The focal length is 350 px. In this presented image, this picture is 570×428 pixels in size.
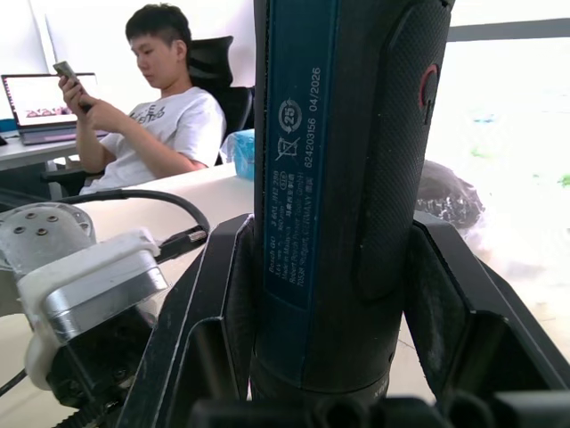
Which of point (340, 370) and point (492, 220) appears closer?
point (340, 370)

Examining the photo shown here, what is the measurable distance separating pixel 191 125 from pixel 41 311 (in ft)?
3.372

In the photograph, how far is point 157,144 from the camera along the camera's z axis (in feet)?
3.310

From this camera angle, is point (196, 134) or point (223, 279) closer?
point (223, 279)

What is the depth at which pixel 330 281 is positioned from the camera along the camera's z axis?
0.068m

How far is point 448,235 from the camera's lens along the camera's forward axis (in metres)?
0.072

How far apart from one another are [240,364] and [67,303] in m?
0.083

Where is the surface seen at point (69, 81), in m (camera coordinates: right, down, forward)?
(-0.568, -0.344, 0.910)

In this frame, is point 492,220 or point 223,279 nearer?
point 223,279

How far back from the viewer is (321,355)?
0.075 m

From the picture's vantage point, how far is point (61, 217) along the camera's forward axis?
196mm

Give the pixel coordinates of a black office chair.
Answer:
(209, 67)

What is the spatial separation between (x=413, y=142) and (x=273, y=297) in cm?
4.2

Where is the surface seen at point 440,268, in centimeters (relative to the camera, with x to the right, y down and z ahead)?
(2.9, 1.1, 6.5)

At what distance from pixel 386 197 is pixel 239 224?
3.5cm

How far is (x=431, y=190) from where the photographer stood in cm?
42.6

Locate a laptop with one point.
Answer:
[44,107]

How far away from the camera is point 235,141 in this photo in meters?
0.725

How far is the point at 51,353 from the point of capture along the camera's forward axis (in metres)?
0.148
